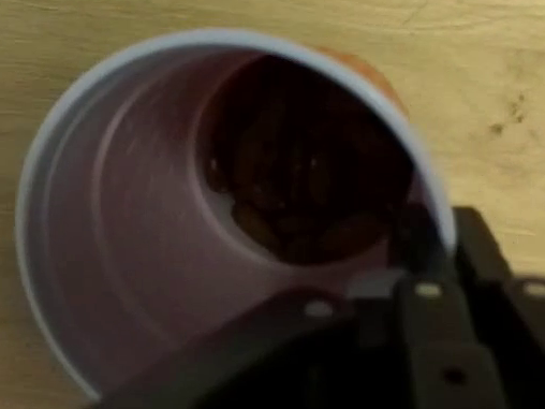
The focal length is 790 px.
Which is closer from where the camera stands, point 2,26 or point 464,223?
point 464,223

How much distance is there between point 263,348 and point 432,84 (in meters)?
0.335

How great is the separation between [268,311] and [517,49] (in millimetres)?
346

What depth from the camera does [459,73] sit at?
1.384ft

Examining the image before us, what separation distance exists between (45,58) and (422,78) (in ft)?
0.633

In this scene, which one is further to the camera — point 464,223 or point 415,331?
point 464,223

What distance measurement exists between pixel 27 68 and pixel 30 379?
0.191 m

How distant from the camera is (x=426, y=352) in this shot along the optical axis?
10.3cm

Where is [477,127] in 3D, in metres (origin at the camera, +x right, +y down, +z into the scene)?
(0.116, -0.044, 0.442)

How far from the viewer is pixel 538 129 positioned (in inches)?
17.79

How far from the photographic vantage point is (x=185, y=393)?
100 millimetres

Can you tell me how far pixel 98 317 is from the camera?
19.5 centimetres

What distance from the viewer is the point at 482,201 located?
0.468 meters

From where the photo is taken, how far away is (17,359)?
0.451m

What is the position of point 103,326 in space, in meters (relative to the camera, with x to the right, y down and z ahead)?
(-0.042, 0.030, 0.195)

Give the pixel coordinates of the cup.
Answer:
(140, 238)

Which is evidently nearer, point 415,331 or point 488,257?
point 415,331

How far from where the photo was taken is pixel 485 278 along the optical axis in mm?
138
